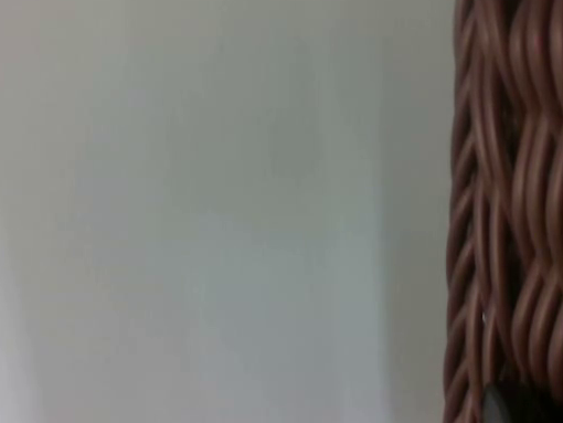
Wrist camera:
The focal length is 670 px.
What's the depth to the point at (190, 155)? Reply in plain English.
From where the picture was taken, the point at (190, 155) is about 217 mm away.
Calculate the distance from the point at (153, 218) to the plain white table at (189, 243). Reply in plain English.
A string stretched from the point at (153, 218) to the plain white table at (189, 243) would measure 14 mm.
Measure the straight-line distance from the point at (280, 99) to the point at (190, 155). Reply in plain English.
The distance from the point at (280, 99) to the point at (190, 155) is 35 mm.
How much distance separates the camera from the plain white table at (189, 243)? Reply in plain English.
The picture puts the plain white table at (189, 243) at a depth of 221 mm.
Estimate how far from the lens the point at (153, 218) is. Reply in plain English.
Relative to the camera, the point at (153, 218) sits at a depth of 215 mm.
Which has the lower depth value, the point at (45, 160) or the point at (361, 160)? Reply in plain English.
Of the two, the point at (45, 160) and the point at (361, 160), the one nearest the camera is the point at (45, 160).
